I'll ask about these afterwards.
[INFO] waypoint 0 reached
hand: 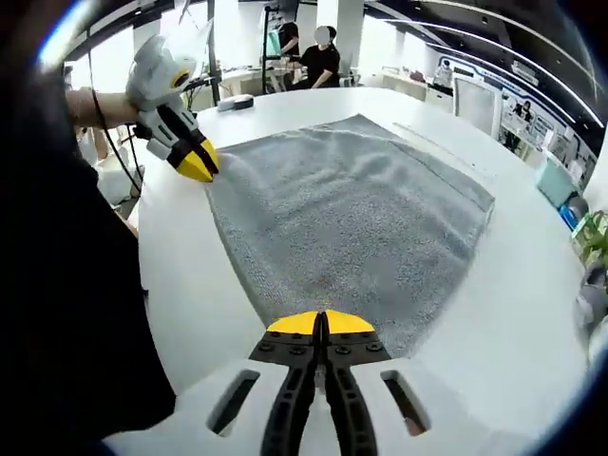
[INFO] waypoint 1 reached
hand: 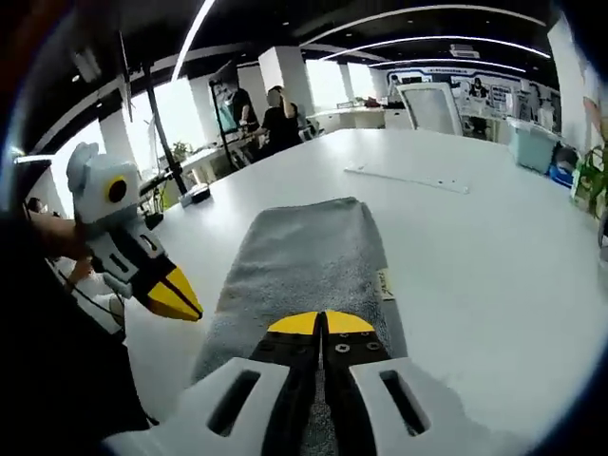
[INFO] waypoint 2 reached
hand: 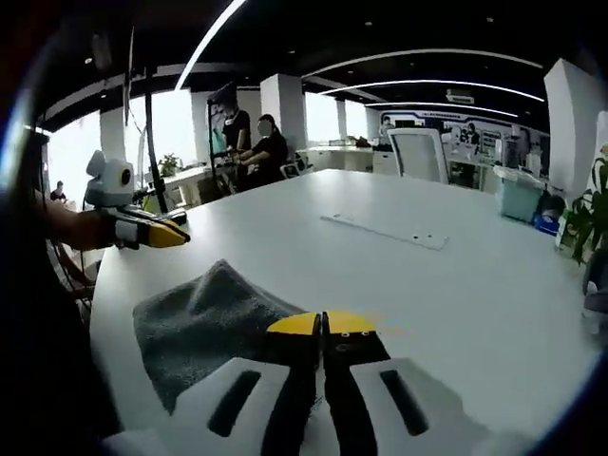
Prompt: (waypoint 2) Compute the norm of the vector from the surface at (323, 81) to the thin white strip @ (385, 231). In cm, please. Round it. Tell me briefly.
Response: About 558 cm apart.

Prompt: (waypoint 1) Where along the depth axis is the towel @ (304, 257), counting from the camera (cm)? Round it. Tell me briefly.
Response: 25 cm, roughly.

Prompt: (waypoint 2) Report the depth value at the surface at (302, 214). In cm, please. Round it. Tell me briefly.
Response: About 52 cm from the camera.

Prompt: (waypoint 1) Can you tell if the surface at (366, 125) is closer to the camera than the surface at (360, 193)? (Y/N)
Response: N

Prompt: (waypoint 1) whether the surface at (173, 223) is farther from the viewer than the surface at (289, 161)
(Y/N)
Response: N

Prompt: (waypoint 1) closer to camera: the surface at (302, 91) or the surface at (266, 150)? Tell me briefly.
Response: The surface at (266, 150) is closer to the camera.

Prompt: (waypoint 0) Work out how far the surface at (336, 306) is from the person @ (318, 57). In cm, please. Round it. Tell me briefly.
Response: ~235 cm

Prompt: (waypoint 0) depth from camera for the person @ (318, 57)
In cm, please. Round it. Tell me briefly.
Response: Roughly 162 cm from the viewpoint.

